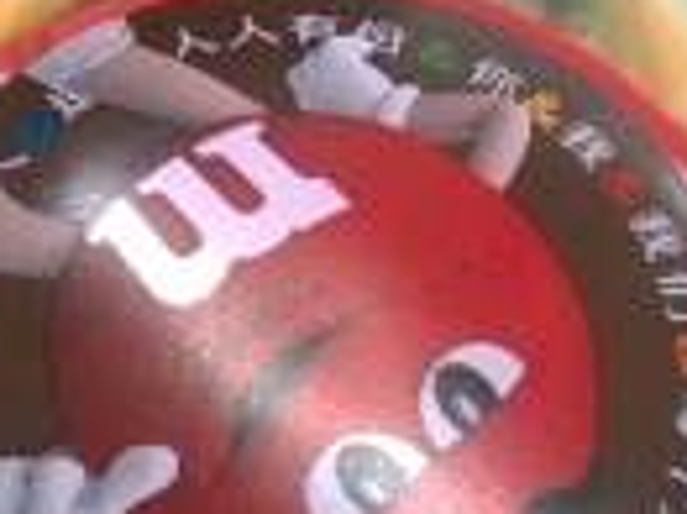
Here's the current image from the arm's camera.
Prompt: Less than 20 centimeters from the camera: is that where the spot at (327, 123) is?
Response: Yes

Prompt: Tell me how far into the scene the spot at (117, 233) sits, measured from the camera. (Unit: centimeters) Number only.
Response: 7.8

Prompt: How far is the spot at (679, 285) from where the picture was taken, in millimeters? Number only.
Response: 80

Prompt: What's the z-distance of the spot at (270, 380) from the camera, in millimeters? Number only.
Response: 74

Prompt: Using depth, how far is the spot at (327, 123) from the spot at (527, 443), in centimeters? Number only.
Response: 2.7

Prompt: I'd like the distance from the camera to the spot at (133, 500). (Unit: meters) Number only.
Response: 0.070

